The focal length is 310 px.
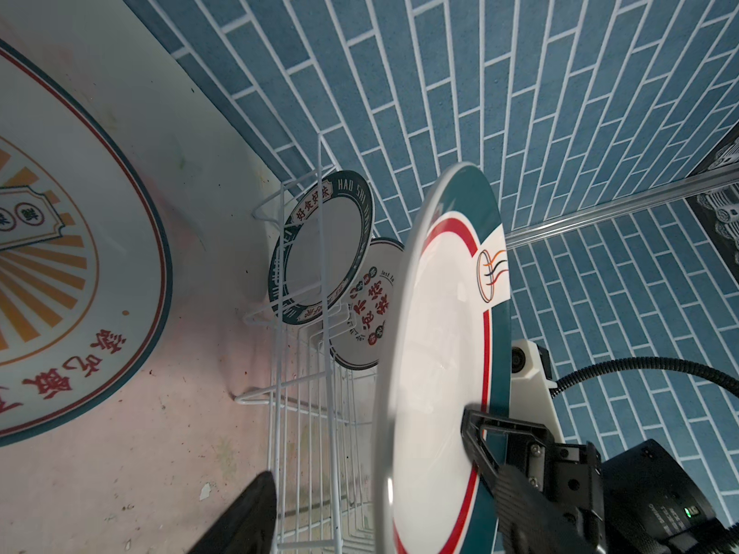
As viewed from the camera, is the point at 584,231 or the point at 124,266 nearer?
the point at 124,266

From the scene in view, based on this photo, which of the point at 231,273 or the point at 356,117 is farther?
the point at 356,117

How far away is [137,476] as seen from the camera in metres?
0.206

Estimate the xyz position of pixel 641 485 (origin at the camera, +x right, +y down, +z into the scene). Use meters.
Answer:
(0.198, 0.141, 0.203)

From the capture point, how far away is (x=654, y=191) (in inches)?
29.84

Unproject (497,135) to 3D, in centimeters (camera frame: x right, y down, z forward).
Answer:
(22.4, -22.8, 55.0)

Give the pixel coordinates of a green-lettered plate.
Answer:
(322, 249)

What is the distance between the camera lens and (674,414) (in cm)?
60.5

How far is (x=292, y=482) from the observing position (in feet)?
1.137

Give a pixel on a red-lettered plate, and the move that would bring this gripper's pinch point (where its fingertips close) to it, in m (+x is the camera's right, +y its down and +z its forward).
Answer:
(371, 307), offset (0.000, -0.009, 0.407)

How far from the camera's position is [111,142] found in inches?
9.14

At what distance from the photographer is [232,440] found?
0.288 meters

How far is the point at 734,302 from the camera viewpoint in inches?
25.41

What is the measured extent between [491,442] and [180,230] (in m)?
0.313

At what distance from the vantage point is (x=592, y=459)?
19.4 cm

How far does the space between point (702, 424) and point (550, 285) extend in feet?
1.291

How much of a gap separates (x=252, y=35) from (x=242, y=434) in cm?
40.6

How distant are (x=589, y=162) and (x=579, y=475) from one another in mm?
655

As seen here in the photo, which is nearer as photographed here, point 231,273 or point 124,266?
point 124,266
